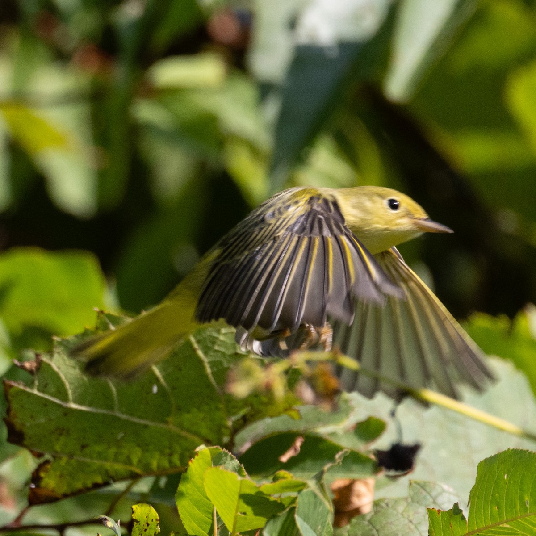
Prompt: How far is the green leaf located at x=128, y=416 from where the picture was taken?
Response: The depth is 31.2 centimeters.

